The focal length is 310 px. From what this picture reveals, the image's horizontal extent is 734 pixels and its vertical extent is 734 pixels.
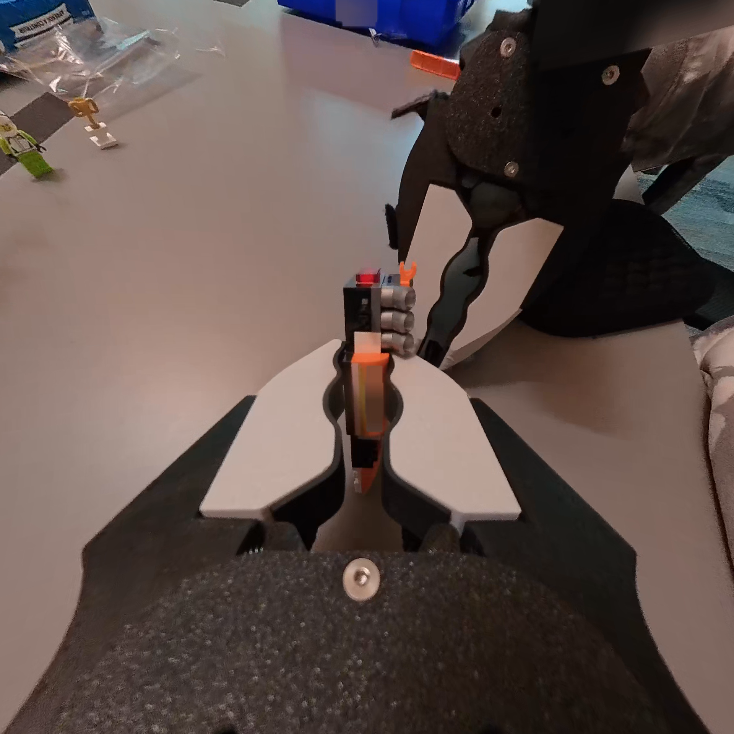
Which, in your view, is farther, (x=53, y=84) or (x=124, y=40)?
(x=124, y=40)

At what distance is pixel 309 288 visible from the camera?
229 mm

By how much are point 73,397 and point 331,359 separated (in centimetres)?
16.9

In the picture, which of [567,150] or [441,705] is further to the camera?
[567,150]

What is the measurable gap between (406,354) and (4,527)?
0.673 ft

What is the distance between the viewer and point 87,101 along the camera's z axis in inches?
10.13

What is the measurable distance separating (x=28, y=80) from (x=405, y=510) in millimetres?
542

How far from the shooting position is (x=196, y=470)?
0.229 ft

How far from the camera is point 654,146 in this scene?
0.207m

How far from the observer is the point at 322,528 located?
15.8 centimetres

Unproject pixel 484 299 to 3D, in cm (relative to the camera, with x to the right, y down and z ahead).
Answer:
(6.1, -3.5, 16.2)

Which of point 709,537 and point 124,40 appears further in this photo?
point 124,40

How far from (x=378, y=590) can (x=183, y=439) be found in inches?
6.36

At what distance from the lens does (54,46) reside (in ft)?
1.036

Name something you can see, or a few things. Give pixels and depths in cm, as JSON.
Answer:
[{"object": "pale grey tabletop", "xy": [238, 238], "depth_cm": 24.5}, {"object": "white plate", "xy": [101, 140], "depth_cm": 27.7}, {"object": "lime-green minifigure", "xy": [23, 149], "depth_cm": 23.9}]

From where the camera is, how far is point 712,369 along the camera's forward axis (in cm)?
22.1

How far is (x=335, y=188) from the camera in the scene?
0.936 ft

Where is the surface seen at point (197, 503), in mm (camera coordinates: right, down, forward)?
(-35, 28, 64)
